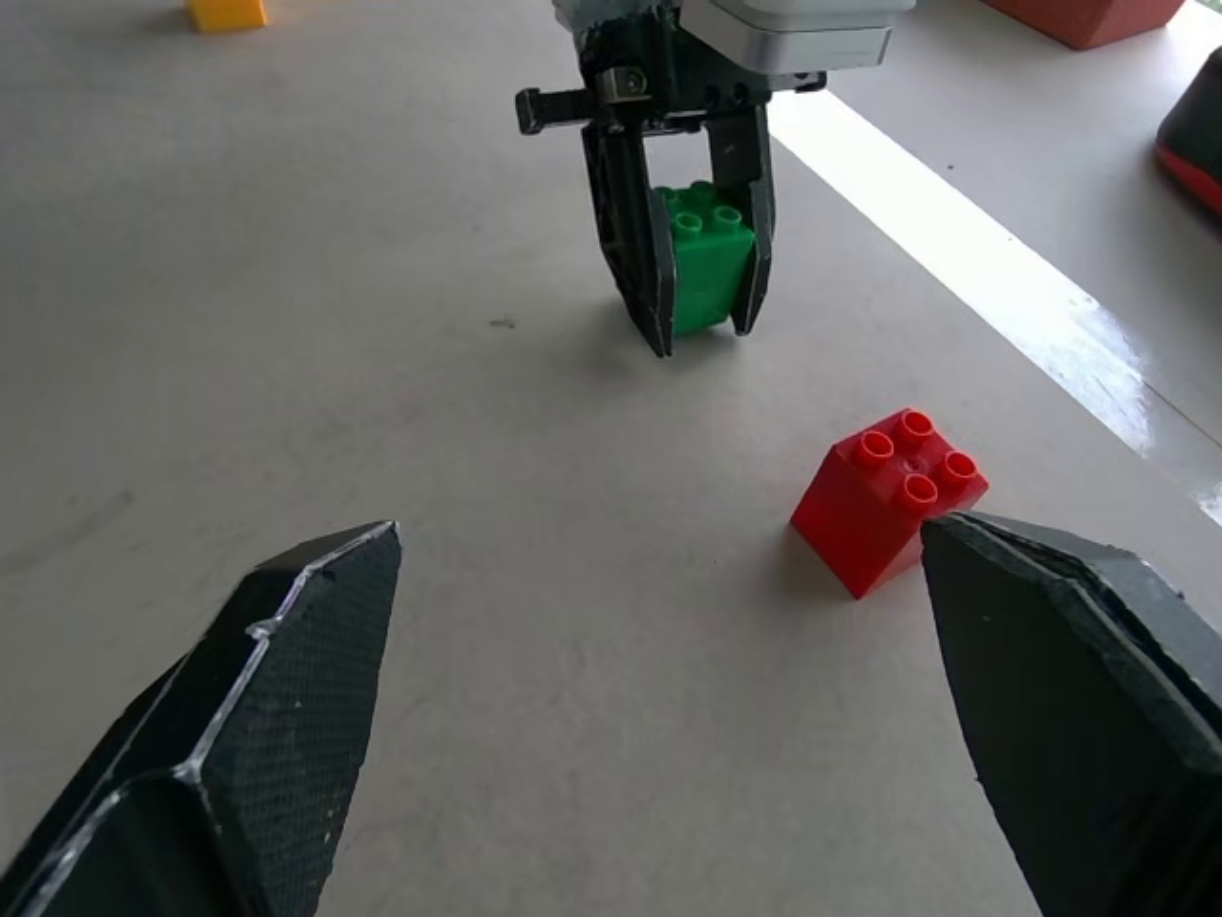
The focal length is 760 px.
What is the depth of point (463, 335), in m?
0.248
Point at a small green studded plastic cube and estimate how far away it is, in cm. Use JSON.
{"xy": [715, 247], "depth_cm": 22.9}
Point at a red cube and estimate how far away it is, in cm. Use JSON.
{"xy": [892, 476], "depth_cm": 18.6}
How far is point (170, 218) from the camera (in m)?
0.268
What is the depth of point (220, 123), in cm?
30.8
